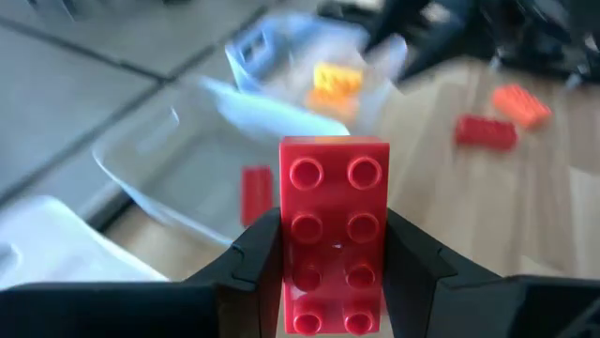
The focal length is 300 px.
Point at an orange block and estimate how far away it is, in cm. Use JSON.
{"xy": [516, 102], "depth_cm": 38.7}
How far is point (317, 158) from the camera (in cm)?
8.6
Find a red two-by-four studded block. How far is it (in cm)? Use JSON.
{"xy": [332, 165], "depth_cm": 8.7}
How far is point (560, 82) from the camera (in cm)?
44.6
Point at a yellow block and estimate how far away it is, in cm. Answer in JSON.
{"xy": [338, 80], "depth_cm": 40.4}
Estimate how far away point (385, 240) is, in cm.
8.8
